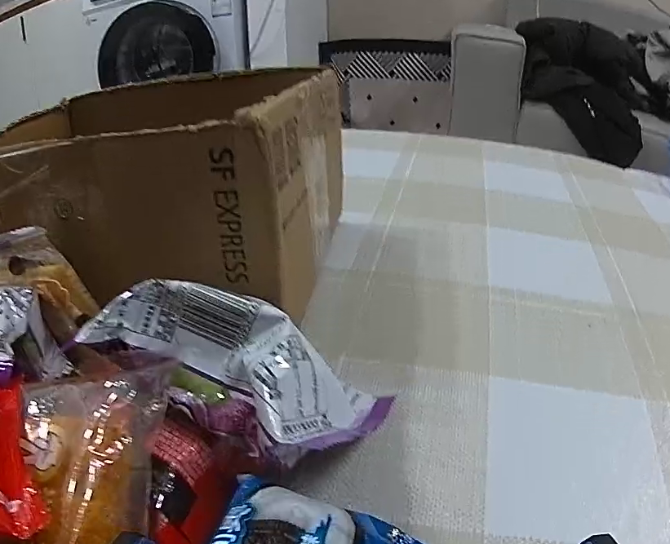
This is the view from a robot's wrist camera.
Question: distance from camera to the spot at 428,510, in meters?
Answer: 0.151 m

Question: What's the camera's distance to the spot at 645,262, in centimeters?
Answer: 31.7 cm

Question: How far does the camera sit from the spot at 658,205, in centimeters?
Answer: 42.7 cm

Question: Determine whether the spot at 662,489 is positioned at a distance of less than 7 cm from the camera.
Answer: No

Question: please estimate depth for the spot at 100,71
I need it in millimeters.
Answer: 1847 mm

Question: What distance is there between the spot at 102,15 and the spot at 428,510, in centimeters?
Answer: 224.8 cm

